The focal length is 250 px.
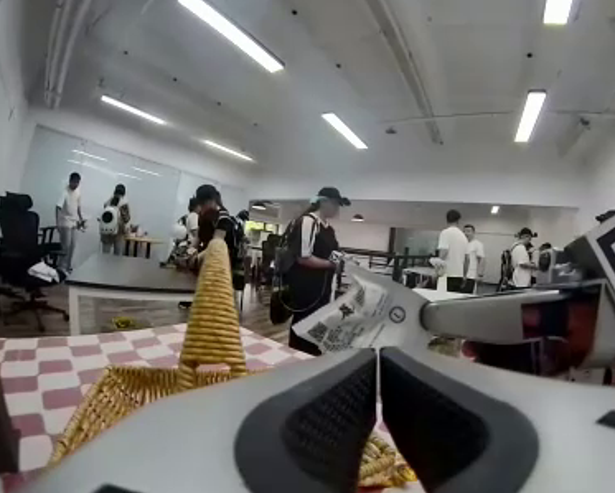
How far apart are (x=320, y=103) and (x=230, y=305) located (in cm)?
469.2

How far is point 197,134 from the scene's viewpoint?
508.0 cm

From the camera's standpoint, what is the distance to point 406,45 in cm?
202.4

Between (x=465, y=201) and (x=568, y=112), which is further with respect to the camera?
(x=465, y=201)

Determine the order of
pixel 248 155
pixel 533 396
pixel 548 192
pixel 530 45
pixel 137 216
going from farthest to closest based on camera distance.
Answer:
pixel 248 155, pixel 137 216, pixel 548 192, pixel 530 45, pixel 533 396

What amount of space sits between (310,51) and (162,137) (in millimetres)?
3642

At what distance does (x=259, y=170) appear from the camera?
641.7 centimetres

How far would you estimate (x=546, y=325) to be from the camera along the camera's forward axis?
11.5 cm

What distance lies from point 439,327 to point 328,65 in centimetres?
382.5

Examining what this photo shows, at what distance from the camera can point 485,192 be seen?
145.57 inches

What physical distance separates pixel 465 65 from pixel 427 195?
2.57m

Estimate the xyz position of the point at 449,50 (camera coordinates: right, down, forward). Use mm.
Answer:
(1498, -2243, 1982)

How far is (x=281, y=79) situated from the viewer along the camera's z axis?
3561 mm

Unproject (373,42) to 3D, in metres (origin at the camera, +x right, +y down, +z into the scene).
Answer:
(0.671, -2.455, 2.323)

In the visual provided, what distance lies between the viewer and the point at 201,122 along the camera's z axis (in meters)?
5.08

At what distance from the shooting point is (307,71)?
3220 mm

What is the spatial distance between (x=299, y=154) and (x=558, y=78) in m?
5.27

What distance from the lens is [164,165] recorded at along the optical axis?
16.183ft

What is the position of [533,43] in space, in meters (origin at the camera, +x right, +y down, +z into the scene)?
(2.194, -2.097, 1.342)

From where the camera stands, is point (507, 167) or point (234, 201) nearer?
point (507, 167)

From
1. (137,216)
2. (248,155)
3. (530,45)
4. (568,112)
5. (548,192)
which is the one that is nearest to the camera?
(530,45)

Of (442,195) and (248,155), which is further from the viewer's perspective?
(248,155)

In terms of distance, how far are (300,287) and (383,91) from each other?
10.763 ft
